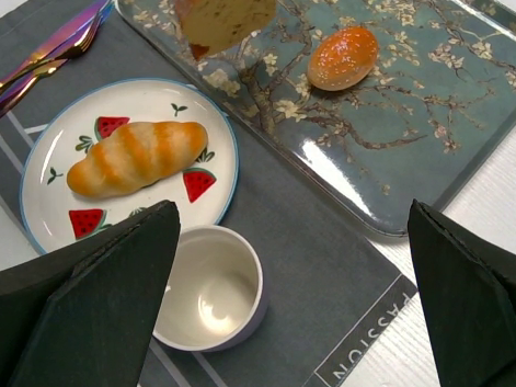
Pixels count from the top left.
Q1. Imagine someone sliding the pale purple mug over to the floral tray at 454,103. Right or left, in the image?
1: left
2: right
A1. 2

Q2. How must the floral tray at 454,103 translate in the camera frame (left/right, up/down, forward/back) to arrive where the long striped roll at 136,158 is?
1: 12.2 inches right, 2.3 inches up, 2.6 inches back
2: 12.2 inches left, 2.3 inches up, 2.6 inches back
3: 12.2 inches right, 2.3 inches down, 2.6 inches back
4: 12.2 inches left, 2.3 inches down, 2.6 inches back
A2. 4

Q3. Within the camera frame, is the long striped roll situated up or down from the grey striped placemat at 311,268?
1: up
2: down
A3. 1

Q4. From the camera's view, to reach the pale purple mug, which way must the grey striped placemat at 311,268 travel horizontally?
1: right
2: left
A4. 2

Q5. For the grey striped placemat at 311,268 to reach the round bun, which vertical direction in the image does it need to move?
1: up
2: down
A5. 1

Q6. what's the camera-frame offset from the pale purple mug at 210,289 to the watermelon-patterned plate at 152,103 (left/right, up/down, forward/back)?
1: 3.1 inches right, 6.8 inches down, 3.1 inches forward
2: 3.1 inches right, 6.8 inches up, 3.1 inches forward
3: 3.1 inches left, 6.8 inches down, 3.1 inches forward
4: 3.1 inches left, 6.8 inches up, 3.1 inches forward
A6. 4

Q7. Would a finger opening of 1 inch be wide enough for the round bun?
1: No
2: Yes
A7. 1

